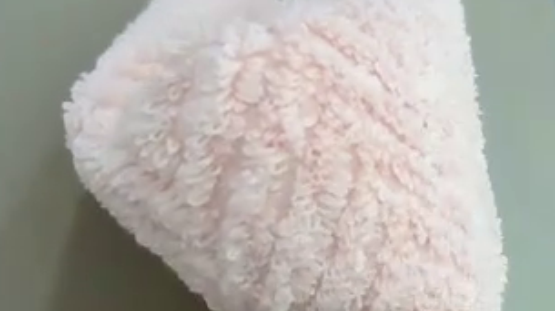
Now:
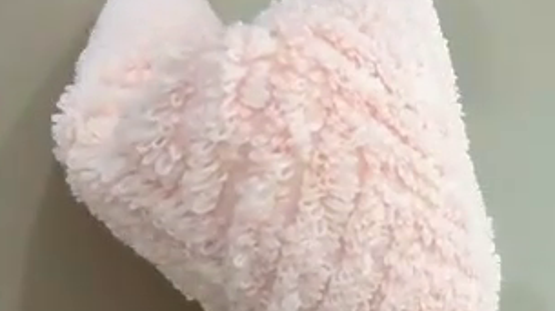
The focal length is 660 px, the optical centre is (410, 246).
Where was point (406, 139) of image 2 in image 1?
moved
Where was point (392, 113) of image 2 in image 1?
moved
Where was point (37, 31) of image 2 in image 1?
out of view
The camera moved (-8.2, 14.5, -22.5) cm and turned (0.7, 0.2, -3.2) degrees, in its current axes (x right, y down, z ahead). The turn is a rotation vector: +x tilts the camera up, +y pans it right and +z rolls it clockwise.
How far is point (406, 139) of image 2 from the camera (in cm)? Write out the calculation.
Same point in image 1: it moved, so can't triangulate
Estimated depth ≈ 12.4 cm
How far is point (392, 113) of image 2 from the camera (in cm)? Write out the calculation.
Same point in image 1: it moved, so can't triangulate
Estimated depth ≈ 12.4 cm
